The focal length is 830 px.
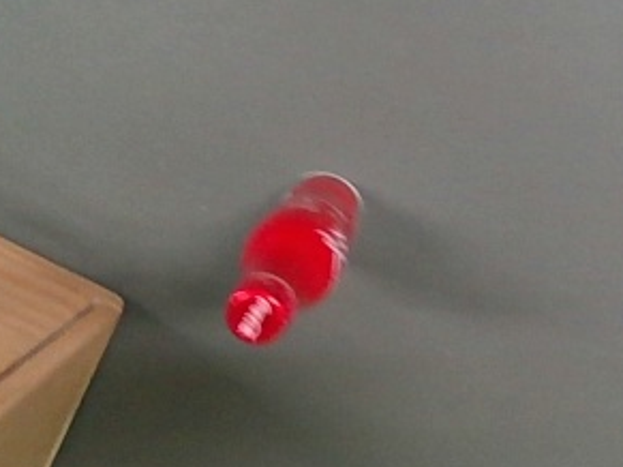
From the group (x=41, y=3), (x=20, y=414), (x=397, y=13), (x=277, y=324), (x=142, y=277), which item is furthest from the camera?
(x=142, y=277)

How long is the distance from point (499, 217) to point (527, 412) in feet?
0.479

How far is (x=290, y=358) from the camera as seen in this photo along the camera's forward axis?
1.928 ft

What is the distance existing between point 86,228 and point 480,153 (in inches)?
10.48

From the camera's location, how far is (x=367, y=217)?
0.551 metres

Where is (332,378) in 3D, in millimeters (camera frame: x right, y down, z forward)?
(17, 101, 587)

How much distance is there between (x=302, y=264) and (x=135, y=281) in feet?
0.657

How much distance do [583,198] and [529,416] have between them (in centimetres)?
16.4

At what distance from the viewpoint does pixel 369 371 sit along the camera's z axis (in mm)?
582

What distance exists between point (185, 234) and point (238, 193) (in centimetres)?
4.7

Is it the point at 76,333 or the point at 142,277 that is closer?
the point at 76,333

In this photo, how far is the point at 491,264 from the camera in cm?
54.7

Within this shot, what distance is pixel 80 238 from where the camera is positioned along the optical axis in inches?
23.03

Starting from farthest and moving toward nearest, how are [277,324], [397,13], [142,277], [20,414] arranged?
[142,277] > [397,13] > [20,414] > [277,324]

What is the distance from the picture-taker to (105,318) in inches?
22.08

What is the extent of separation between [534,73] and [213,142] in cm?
21.1

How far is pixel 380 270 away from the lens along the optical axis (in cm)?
56.0

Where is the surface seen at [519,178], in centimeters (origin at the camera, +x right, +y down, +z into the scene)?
(13.6, -3.6, 52.7)

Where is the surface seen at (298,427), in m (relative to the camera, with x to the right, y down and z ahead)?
(-0.007, 0.138, 0.602)

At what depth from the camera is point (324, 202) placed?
19.33 inches

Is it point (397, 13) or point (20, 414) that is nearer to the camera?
point (20, 414)

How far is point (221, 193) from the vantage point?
1.841 feet

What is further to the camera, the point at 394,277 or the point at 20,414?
the point at 394,277
